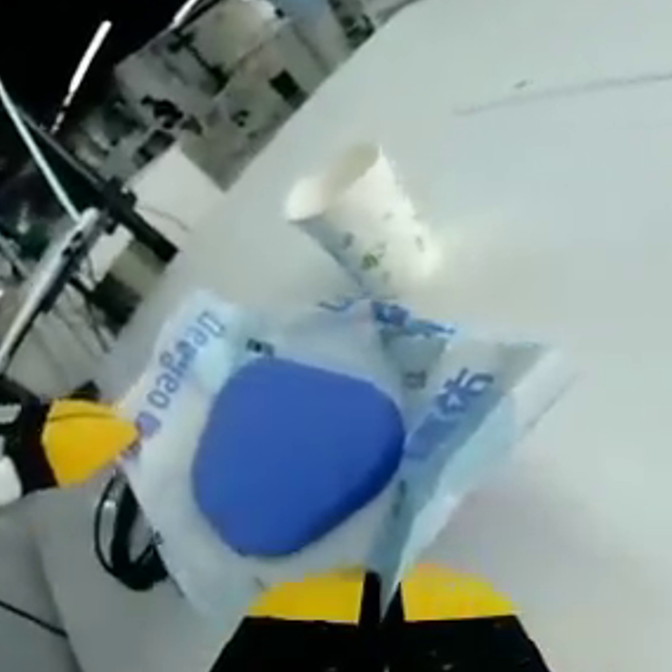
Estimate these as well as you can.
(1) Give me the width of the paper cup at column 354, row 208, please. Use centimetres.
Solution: about 6 centimetres
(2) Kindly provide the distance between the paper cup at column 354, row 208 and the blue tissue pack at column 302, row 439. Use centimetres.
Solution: about 14 centimetres
